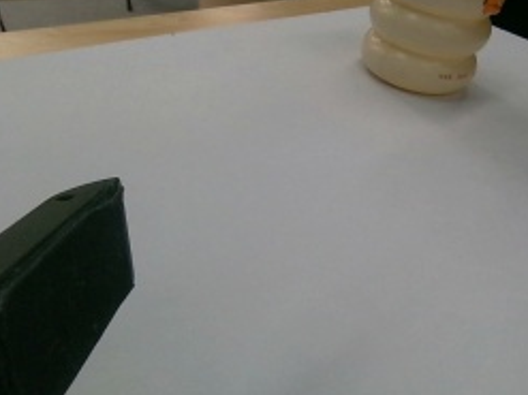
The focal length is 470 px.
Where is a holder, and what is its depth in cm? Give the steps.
Position in the image: (428, 22)
Opposite edges: (370, 8), (491, 34)
Span in the image = √((491 − 370)² + (34 − 8)²) = 124 px
Real span ≈ 10.0 cm
Distance = focal length × real span / span in the image = 470 × 10.0 / 124 = 37.9 cm
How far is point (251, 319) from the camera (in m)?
0.19
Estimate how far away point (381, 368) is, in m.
0.18
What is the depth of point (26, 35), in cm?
40.0
